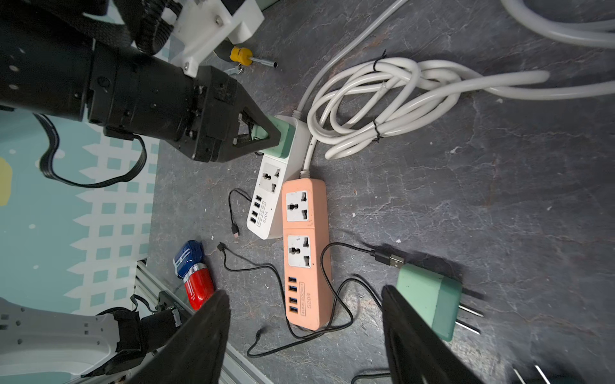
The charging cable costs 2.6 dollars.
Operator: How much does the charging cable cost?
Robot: The charging cable costs 2.6 dollars.
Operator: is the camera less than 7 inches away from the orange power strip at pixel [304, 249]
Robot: no
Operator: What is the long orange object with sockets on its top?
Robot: It is a power strip.
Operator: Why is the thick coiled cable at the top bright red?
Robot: The thick coiled cable is actually white, not bright red.
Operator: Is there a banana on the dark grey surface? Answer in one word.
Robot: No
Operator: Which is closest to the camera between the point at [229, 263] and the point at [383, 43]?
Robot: the point at [383, 43]
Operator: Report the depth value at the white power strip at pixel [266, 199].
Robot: 11.7 inches
